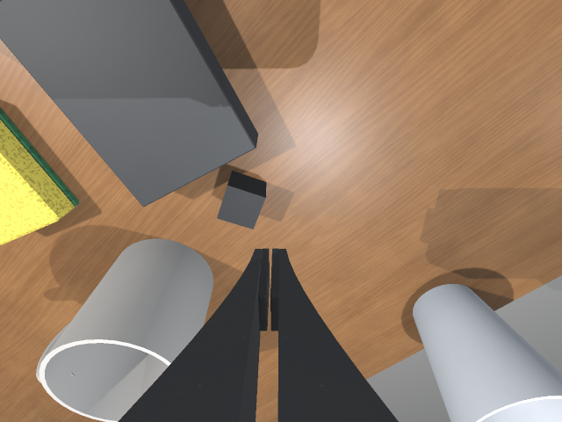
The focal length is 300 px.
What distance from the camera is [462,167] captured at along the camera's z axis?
230mm

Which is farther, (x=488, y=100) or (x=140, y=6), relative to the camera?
(x=488, y=100)

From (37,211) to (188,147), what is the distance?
122mm

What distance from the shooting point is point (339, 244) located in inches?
10.33

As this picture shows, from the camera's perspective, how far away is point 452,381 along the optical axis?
0.732 feet

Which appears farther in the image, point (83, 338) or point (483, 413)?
point (483, 413)

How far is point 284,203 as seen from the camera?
24.1cm

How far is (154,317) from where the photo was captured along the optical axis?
189 millimetres

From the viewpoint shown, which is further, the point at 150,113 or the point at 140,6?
the point at 150,113

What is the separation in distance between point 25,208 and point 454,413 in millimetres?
336

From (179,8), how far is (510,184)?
0.26 metres

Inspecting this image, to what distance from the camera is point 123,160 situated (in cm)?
18.4

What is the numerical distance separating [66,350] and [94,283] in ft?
0.28

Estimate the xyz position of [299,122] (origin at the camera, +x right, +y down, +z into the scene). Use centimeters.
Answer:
(1.3, -6.2, 21.1)

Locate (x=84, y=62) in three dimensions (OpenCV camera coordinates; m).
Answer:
(-0.104, -0.078, 0.158)

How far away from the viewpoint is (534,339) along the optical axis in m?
1.33

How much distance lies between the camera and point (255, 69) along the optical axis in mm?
194

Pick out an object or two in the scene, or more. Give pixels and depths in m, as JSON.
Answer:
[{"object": "mug", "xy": [133, 314], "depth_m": 0.185}, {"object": "box", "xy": [133, 86], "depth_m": 0.164}, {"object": "block", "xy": [242, 200], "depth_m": 0.208}, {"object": "cup", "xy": [484, 361], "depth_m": 0.213}]
